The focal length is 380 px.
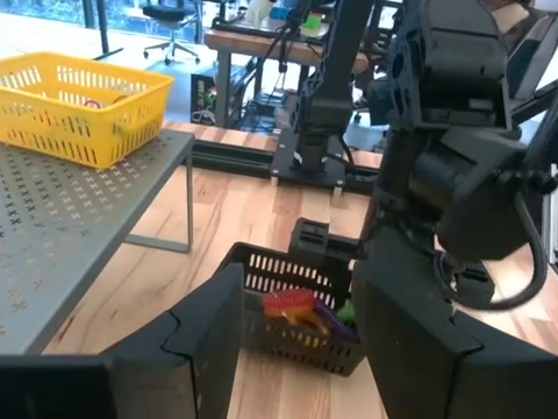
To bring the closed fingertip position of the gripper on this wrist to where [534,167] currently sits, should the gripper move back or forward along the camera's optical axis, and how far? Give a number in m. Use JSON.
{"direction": "forward", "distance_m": 0.093}

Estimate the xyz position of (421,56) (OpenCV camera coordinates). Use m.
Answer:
(0.097, -0.104, 0.260)

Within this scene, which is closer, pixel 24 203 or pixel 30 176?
pixel 24 203

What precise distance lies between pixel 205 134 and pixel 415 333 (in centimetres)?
75.1

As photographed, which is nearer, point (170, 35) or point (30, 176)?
point (30, 176)

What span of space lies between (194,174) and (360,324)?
1.882ft

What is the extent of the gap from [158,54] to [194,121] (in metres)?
2.204

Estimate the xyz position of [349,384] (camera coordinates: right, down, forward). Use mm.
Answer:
(64, 160, 343)

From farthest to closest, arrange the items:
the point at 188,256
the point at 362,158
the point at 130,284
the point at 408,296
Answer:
1. the point at 362,158
2. the point at 188,256
3. the point at 130,284
4. the point at 408,296

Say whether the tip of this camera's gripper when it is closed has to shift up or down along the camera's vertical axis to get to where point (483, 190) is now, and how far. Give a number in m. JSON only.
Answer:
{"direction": "up", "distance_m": 0.031}

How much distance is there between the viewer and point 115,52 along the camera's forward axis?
3978mm

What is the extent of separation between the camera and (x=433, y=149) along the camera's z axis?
25.8 centimetres

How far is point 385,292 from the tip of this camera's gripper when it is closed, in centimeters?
3.0

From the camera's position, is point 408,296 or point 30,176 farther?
point 30,176

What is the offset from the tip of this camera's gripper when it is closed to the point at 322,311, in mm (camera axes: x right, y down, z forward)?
(34, 76, 248)

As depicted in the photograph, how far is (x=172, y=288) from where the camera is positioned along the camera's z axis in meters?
0.414

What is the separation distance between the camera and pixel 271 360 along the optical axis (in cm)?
35.5

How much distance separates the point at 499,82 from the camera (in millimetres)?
264

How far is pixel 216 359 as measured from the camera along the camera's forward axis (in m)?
0.070

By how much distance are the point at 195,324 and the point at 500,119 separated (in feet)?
0.903

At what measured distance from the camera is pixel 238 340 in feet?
0.302

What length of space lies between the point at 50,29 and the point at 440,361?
5517 mm

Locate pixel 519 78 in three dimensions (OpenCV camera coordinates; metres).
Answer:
(2.381, -1.297, 3.781)

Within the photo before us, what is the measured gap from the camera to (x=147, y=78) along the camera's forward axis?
1.166 ft

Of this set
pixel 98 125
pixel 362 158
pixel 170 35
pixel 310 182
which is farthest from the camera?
pixel 170 35

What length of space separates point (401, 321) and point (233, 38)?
6.370 ft

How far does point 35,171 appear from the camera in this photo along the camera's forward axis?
0.961ft
